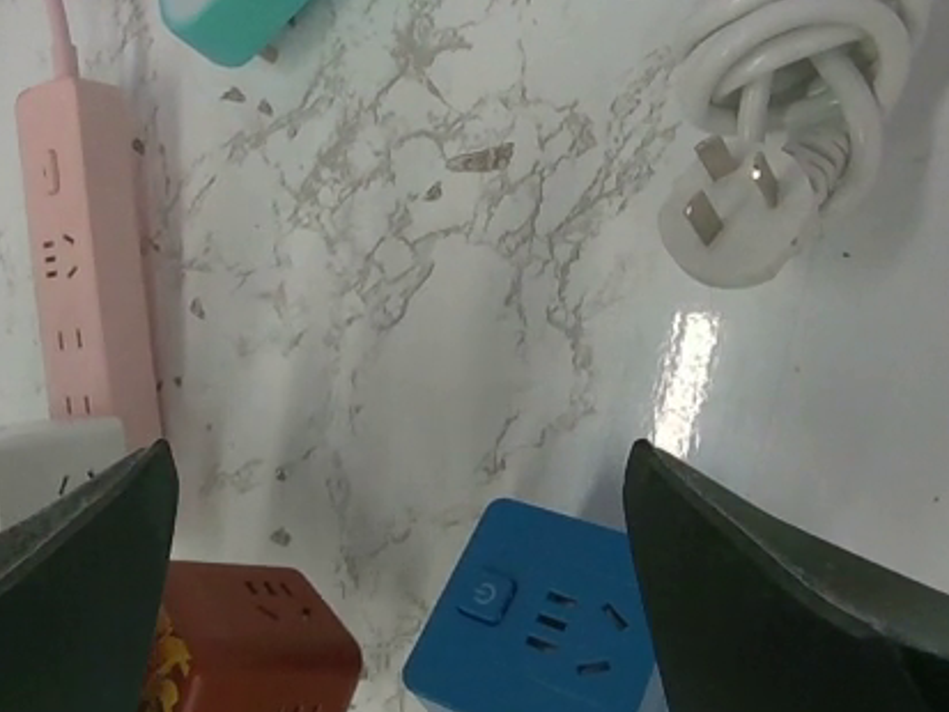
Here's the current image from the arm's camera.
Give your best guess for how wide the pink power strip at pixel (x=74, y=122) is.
1.9 inches.
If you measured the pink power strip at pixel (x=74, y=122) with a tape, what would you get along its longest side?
5.4 inches.
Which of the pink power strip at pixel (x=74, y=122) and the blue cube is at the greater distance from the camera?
The pink power strip.
